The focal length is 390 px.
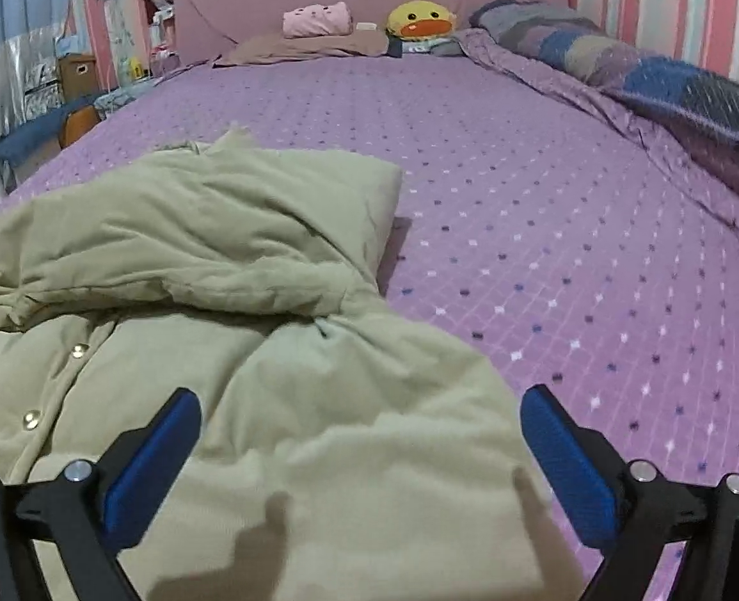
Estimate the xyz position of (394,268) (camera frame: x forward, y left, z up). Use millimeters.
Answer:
(361, -23, 29)

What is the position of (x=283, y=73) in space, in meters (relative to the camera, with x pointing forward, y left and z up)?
(1.079, 0.271, 0.712)

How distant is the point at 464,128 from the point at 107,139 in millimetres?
829

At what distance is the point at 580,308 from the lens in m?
0.31

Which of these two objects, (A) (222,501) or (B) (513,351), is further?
(B) (513,351)

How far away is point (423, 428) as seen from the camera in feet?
0.56

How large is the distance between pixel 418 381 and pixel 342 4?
5.813ft

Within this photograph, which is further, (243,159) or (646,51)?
(646,51)

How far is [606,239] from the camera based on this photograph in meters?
0.39

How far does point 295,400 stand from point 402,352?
60 millimetres

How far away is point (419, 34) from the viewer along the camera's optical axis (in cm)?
137.4

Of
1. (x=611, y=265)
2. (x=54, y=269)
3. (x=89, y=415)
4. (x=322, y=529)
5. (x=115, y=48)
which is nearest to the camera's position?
(x=322, y=529)

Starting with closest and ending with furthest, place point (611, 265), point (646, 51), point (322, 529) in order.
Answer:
point (322, 529) → point (611, 265) → point (646, 51)

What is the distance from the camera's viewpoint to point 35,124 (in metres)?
1.20

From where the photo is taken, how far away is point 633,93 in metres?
0.60

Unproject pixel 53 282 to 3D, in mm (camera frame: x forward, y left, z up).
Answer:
(231, 240, 9)

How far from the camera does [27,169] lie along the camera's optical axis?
47.71 inches

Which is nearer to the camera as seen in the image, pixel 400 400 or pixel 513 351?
pixel 400 400

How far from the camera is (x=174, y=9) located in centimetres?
138.1

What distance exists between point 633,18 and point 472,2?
75.2 centimetres

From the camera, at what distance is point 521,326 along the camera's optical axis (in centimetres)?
30.1

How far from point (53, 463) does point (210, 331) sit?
0.439ft

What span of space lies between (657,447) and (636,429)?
2.2 centimetres
